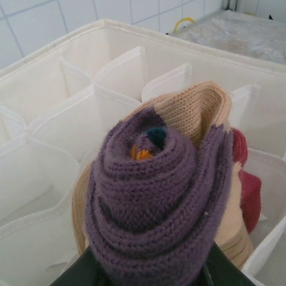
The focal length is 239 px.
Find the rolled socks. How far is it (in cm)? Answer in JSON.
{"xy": [155, 196], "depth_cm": 6.2}
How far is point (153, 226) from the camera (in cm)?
6.3
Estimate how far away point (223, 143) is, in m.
0.078
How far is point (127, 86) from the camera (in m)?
0.262
